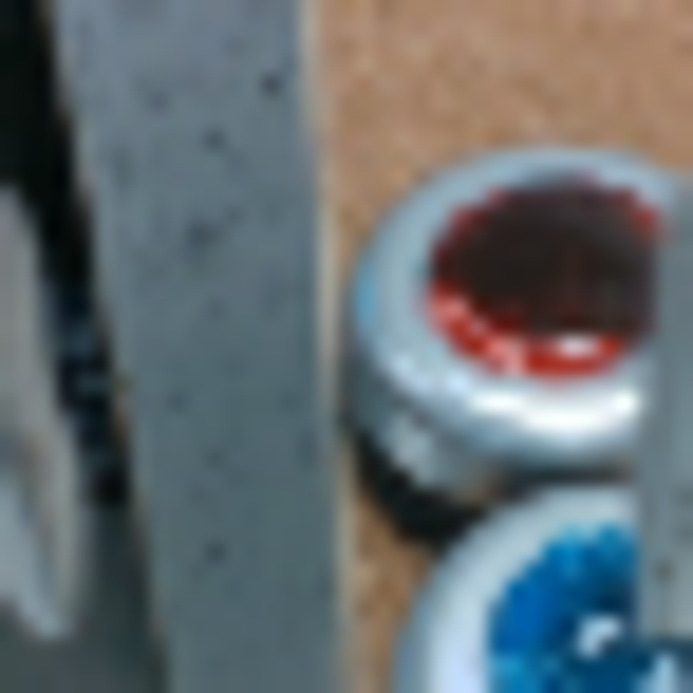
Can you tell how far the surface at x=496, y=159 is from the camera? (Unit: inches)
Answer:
13.1 inches
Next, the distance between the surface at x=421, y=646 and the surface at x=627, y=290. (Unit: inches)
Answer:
3.0 inches
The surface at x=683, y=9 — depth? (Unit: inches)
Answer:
16.4 inches
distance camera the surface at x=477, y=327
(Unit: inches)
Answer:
12.1 inches
